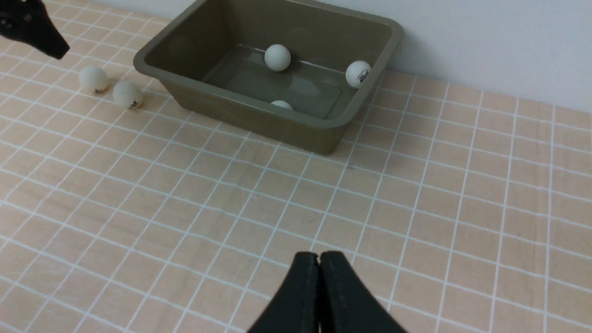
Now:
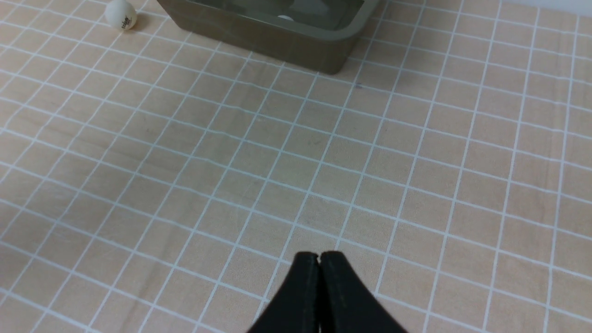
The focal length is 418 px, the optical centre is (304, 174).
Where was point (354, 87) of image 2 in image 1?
[346, 167]
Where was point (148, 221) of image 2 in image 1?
[141, 299]
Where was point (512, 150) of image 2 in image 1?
[499, 233]
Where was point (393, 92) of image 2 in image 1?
[384, 174]
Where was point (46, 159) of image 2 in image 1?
[43, 233]
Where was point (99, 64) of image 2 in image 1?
[102, 140]
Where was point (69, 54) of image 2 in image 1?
[74, 129]
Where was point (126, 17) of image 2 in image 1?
[135, 101]
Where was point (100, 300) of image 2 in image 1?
out of view
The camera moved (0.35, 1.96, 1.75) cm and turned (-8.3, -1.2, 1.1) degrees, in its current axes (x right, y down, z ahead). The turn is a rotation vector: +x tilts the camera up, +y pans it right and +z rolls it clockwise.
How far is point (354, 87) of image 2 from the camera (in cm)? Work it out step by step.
Match in image 1: (346, 167)
Lens distortion: small
Corrected for the turn = (346, 167) rotated by (8.3, 1.2, -1.1) degrees = (355, 105)
Shift in y = 105 - 87 = 18 px
Pixels from centre = 105 - 174 = -69 px
Depth = (focal length * move down - pixels from centre * move ahead) / shift = (418 * 1.96 - (-69) * 1.75) / 18 = (819.28 - (-120.75)) / 18 = 940.03 / 18 = 52.2 cm
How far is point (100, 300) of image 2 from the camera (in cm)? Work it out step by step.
Match in image 1: out of view, so can't triangulate
Depth ~ 40.4 cm
